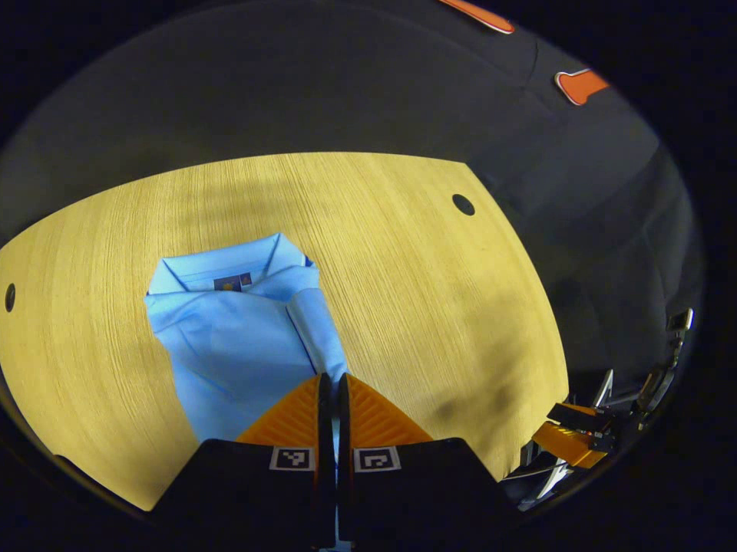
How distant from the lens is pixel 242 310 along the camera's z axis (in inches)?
7.26

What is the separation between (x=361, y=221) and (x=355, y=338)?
172mm

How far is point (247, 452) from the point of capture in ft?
0.181

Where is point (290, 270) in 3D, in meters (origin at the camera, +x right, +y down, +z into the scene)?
(-0.072, -0.006, 0.219)

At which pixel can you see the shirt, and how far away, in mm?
[232, 338], 176 mm

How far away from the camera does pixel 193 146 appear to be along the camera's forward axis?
0.213 m

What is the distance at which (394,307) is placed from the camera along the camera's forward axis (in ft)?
0.951

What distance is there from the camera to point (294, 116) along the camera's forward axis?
243mm

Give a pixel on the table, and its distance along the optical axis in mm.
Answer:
(420,292), 312 mm

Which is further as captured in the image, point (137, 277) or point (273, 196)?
point (273, 196)

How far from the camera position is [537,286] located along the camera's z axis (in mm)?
420

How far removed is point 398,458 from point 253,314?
16.8cm

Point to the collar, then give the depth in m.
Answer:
(228, 269), 0.207 m

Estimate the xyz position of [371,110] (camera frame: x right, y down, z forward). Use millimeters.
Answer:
(15, -266, 274)

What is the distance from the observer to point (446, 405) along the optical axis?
261 mm

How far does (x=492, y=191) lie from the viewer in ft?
1.674

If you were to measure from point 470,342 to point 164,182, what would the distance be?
0.497m

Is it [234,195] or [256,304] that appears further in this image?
[234,195]

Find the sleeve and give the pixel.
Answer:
(318,330)

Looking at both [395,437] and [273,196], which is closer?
[395,437]

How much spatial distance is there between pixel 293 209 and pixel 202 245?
12.3 cm
